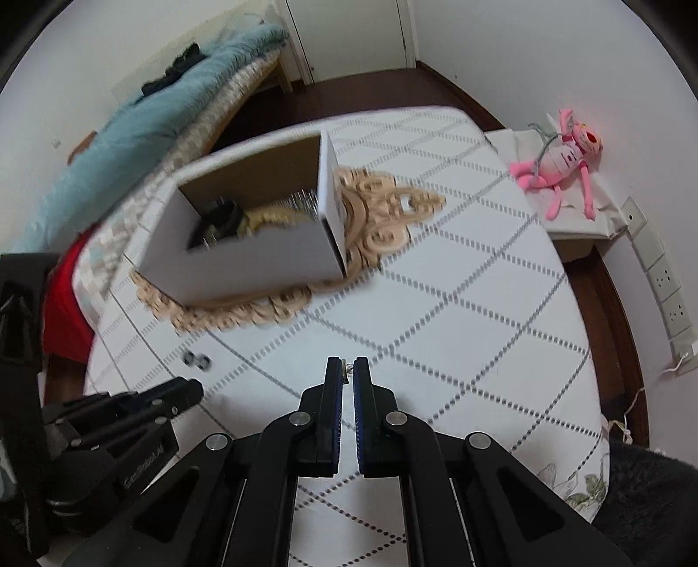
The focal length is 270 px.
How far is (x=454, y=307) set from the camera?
18.9cm

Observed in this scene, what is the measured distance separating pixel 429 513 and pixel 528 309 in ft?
0.609

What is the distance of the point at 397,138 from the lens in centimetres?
30.6

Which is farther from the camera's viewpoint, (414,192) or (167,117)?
(167,117)

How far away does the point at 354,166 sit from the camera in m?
0.289

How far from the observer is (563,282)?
0.174 metres

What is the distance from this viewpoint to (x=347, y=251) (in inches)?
9.13

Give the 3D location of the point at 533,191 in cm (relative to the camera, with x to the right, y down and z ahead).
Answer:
(48.4, -27.3, 53.6)

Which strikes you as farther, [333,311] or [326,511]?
[333,311]

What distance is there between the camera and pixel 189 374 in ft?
0.677

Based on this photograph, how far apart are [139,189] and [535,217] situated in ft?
2.231

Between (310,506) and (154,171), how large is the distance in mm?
674

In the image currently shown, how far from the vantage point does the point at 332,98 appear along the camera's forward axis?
1430 mm

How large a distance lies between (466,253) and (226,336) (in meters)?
0.217

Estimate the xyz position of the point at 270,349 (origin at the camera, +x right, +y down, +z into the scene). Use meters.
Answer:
(-0.060, 0.041, 0.204)

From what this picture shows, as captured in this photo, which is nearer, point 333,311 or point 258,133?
point 333,311

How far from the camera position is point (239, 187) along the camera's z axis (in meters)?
0.258

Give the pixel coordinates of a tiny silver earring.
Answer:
(347, 371)
